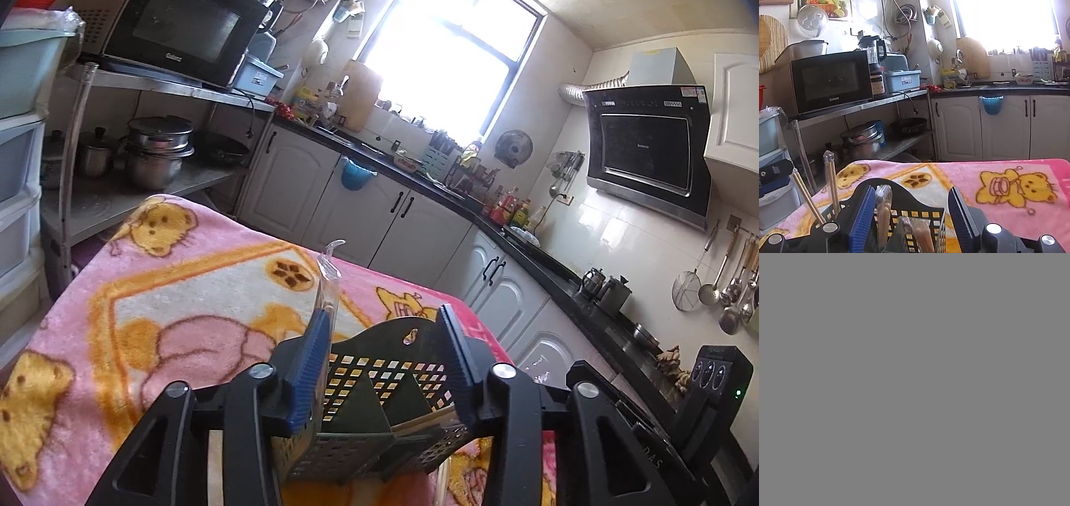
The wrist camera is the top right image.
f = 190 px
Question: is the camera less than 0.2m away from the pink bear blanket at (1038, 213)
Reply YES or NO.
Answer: NO

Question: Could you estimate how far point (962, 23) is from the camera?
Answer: ~1.973m

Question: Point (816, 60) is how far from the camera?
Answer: ~0.774m

